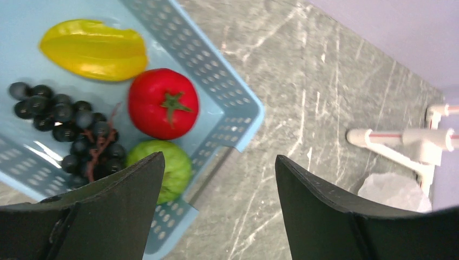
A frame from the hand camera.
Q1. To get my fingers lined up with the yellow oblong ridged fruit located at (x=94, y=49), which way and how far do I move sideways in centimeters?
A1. left: 12.6 centimeters

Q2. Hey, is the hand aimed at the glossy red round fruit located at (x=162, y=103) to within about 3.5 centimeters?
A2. nope

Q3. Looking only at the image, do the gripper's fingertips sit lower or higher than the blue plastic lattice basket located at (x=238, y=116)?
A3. lower

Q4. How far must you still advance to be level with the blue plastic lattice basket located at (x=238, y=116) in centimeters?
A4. 13.4 centimeters

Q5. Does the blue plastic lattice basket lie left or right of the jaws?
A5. right

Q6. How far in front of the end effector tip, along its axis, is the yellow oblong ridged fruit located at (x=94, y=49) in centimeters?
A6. 12.3 centimeters

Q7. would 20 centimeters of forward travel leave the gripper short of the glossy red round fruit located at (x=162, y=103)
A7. nope

